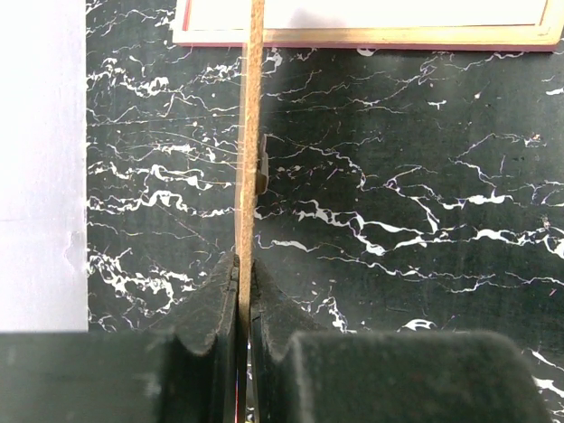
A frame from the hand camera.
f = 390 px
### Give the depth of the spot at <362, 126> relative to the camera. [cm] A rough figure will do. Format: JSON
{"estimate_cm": 43}

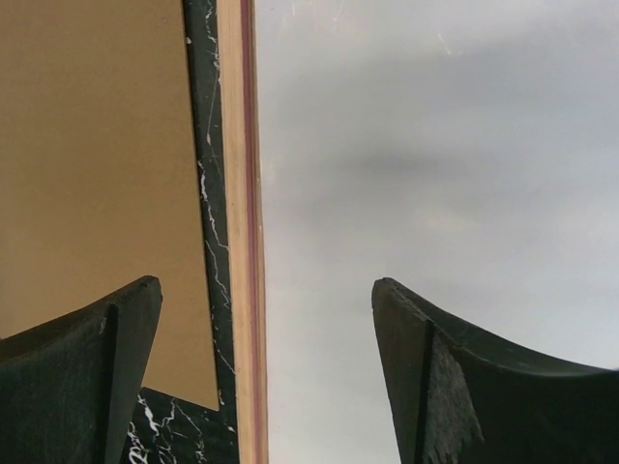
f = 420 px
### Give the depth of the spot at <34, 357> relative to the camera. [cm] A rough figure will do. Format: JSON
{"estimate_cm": 7}

